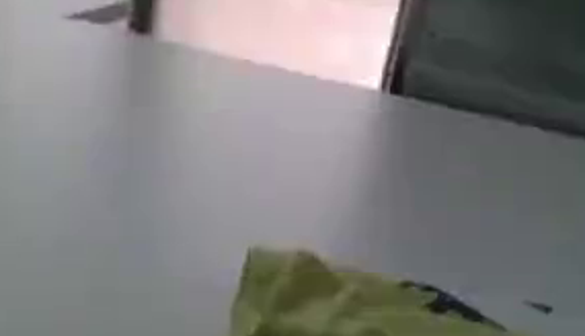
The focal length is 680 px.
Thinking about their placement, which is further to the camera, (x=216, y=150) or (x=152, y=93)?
(x=152, y=93)

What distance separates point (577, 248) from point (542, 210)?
0.185 ft

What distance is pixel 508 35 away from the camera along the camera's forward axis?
149.2 centimetres

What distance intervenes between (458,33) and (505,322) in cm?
130.4

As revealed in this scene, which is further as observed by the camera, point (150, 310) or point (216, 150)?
point (216, 150)

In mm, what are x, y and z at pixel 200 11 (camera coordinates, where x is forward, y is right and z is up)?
(1823, -242, 413)

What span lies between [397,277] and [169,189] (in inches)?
5.02

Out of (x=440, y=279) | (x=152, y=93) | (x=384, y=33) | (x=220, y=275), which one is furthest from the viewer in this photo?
(x=384, y=33)

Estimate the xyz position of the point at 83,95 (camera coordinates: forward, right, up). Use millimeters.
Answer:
(476, -144, 50)

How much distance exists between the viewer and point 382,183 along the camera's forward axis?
1.400 feet

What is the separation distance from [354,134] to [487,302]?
0.239 metres

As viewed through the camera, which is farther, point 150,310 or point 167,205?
point 167,205

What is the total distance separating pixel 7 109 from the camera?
42.1 cm

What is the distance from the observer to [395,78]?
110.5cm

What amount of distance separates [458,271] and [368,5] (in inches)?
57.85

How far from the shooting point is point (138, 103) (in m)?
0.485

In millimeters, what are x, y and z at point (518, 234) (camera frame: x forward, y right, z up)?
(388, 132, -39)

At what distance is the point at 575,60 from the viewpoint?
1.484 m

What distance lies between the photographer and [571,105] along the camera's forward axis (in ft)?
3.777

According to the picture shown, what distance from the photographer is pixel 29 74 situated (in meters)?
0.498

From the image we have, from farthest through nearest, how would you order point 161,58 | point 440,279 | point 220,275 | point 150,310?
1. point 161,58
2. point 440,279
3. point 220,275
4. point 150,310

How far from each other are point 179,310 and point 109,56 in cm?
38.6

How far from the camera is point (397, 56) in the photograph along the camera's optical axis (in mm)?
1095
